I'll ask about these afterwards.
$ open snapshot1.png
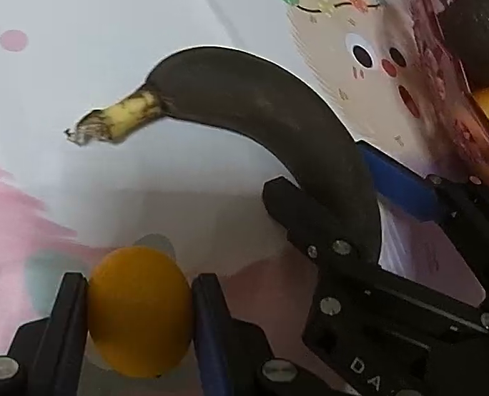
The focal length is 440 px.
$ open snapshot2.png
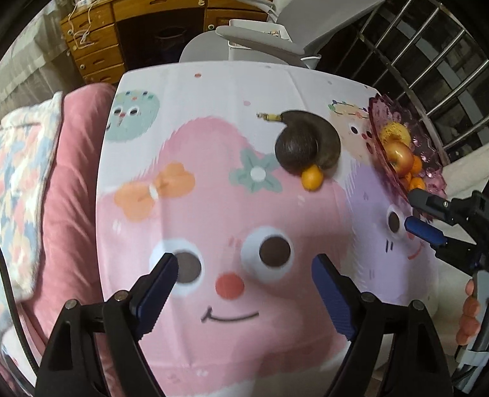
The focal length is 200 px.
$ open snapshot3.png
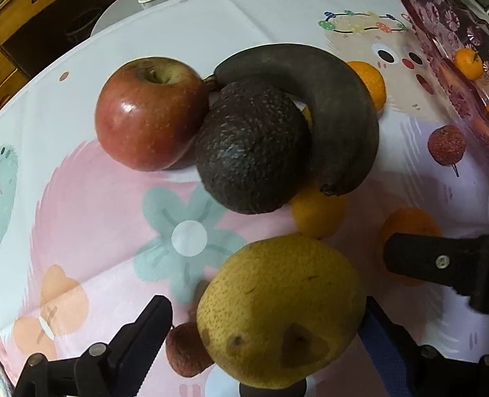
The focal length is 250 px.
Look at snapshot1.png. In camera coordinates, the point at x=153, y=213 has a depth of 16.7 cm.
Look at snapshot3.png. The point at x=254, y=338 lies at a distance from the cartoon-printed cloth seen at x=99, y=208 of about 13.0 cm.
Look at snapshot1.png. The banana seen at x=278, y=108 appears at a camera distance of 18.1 cm.
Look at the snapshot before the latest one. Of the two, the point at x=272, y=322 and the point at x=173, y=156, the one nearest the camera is the point at x=272, y=322.
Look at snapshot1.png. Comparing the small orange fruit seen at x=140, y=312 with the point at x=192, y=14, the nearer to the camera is the small orange fruit seen at x=140, y=312.
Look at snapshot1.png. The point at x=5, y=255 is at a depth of 13.3 cm.
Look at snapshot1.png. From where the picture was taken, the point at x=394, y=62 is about 30.1 cm away.
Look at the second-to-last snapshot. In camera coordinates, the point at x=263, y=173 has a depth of 26.5 cm.
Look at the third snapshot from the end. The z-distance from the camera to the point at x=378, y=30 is 30.9 cm.
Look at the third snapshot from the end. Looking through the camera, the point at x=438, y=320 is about 13.6 cm away.
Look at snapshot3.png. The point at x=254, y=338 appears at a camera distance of 7.4 cm.
